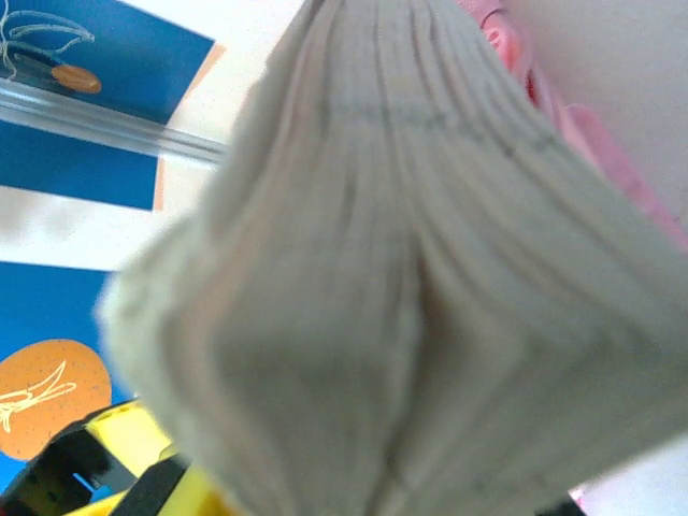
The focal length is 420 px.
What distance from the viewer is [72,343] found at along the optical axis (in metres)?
0.614

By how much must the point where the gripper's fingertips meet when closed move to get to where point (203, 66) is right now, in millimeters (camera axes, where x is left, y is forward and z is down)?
(184, 464, -288)

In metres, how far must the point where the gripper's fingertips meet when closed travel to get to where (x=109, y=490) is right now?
0.262

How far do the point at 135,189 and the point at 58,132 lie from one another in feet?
0.445

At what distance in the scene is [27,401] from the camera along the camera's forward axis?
22.56 inches

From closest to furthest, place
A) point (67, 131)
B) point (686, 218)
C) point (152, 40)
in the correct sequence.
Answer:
point (686, 218), point (152, 40), point (67, 131)

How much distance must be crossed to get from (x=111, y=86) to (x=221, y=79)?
16.7 cm

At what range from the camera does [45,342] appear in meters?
0.596

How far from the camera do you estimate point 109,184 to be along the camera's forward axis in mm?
678

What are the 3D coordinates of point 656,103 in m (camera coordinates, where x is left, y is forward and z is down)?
(-0.170, 0.224, -0.082)

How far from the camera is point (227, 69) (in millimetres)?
560

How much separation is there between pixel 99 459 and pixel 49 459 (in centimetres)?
2.8

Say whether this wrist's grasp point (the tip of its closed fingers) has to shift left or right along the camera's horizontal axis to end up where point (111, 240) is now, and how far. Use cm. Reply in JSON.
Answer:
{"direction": "left", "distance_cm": 36.7}

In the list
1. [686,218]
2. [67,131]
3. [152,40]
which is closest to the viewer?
[686,218]

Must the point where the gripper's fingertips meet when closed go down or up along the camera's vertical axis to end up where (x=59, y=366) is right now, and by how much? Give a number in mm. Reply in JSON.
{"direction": "down", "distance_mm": 124}

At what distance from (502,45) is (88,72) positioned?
0.559 metres

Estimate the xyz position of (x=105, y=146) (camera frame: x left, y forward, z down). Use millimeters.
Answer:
(385, 685, -180)

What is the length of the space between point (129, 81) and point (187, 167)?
0.192 meters

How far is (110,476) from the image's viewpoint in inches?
10.65

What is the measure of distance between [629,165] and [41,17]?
1.965 feet

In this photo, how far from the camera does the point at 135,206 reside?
697 millimetres

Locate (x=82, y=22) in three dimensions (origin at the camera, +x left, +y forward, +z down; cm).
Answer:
(29.8, 48.1, -27.1)

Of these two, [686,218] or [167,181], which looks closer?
[686,218]

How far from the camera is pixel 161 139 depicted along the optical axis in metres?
0.721

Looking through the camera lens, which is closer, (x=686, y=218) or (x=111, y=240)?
(x=686, y=218)

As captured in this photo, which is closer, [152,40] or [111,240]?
[152,40]

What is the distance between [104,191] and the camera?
26.50 inches
